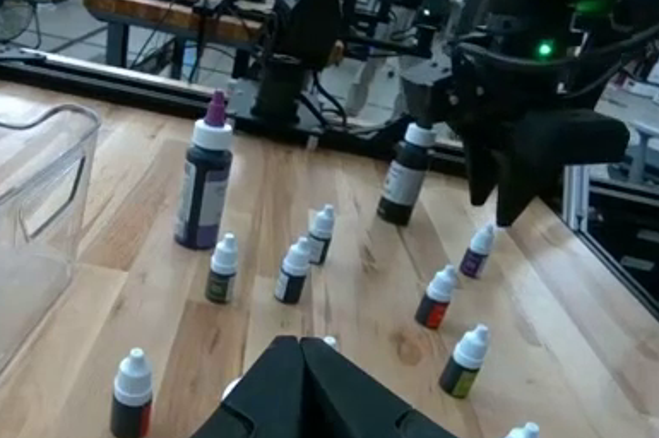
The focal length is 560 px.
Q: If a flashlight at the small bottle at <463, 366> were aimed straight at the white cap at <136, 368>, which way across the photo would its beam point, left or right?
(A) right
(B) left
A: B
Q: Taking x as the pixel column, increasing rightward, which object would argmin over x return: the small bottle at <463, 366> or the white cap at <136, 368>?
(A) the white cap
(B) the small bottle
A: A
